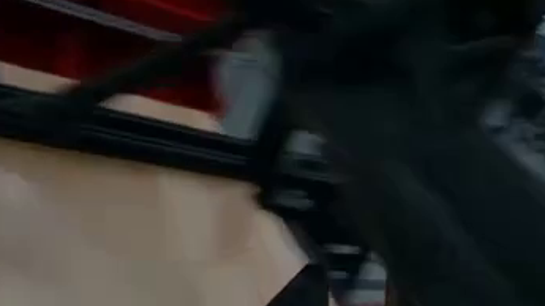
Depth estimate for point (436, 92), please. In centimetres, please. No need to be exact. 17cm.
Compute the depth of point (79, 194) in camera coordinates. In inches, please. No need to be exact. 17in.
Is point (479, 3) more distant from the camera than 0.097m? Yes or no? Yes.
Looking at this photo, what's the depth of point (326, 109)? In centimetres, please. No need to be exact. 17cm.
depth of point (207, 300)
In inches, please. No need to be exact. 14in.
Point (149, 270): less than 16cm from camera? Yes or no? No.
